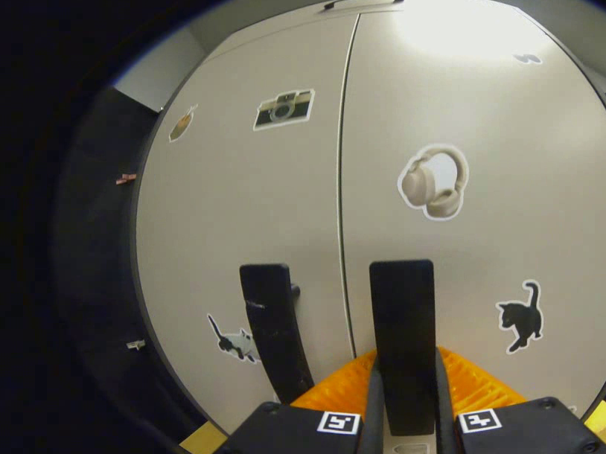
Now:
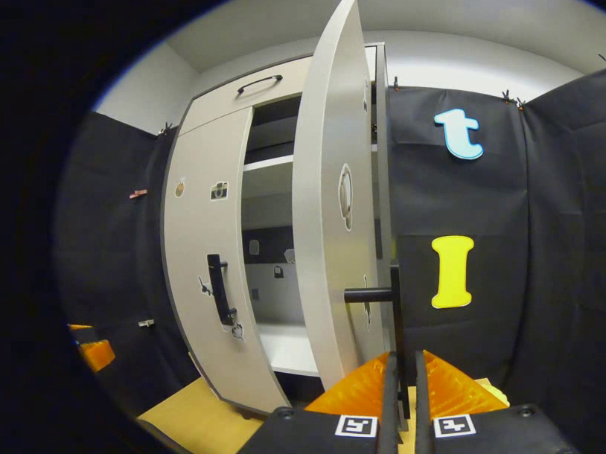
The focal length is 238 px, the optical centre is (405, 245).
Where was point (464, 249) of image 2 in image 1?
hidden
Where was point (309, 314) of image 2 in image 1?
moved
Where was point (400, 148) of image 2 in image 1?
hidden
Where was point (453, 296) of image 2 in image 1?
hidden
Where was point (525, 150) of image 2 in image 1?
hidden
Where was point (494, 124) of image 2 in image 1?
hidden
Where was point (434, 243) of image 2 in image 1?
hidden
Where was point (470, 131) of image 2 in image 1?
hidden
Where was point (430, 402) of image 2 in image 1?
on the gripper
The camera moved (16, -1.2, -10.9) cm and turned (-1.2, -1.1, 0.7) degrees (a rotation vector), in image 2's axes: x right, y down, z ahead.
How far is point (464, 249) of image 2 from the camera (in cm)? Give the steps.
In image 1: hidden, so can't triangulate
Depth ≈ 83.8 cm
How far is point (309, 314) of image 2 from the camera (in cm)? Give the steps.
In image 1: it moved, so can't triangulate
Depth ≈ 10.7 cm
